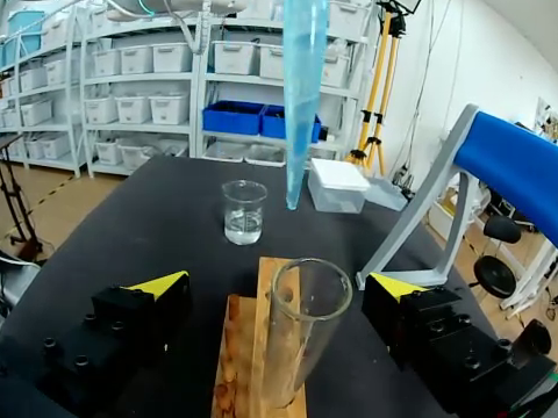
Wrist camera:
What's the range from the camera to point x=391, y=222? About 18.9 inches.
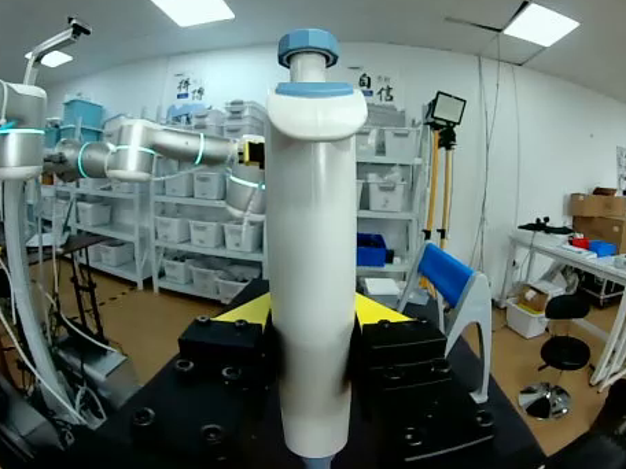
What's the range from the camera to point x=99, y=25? About 66.9 inches.
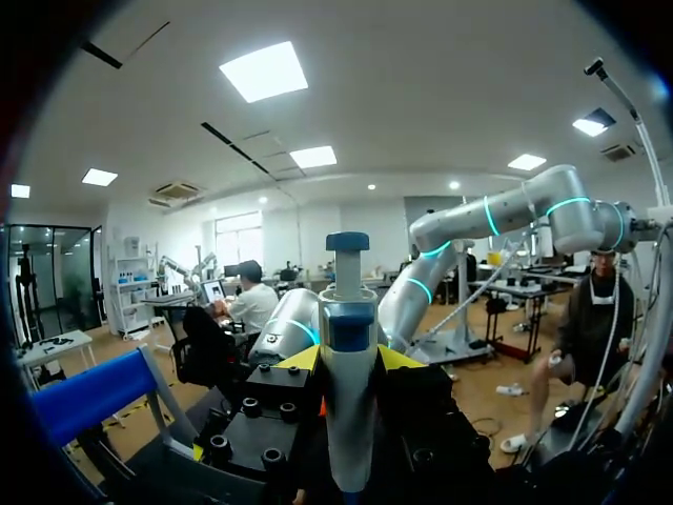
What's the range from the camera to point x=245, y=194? About 151.4 inches.
